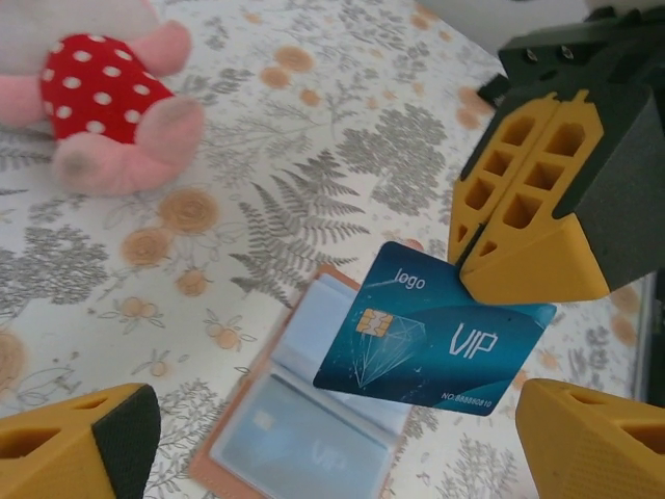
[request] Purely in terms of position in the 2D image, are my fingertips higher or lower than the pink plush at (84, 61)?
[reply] lower
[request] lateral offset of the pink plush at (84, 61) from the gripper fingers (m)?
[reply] left by 0.153 metres
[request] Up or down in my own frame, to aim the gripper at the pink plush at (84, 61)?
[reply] up
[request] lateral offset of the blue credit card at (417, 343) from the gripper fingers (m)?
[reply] right by 0.028 metres
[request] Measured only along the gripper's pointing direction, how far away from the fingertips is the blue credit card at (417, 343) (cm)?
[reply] 4.2 centimetres
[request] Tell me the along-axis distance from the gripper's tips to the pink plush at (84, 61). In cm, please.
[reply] 20.1 centimetres
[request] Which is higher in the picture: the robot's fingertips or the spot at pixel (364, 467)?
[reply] the robot's fingertips
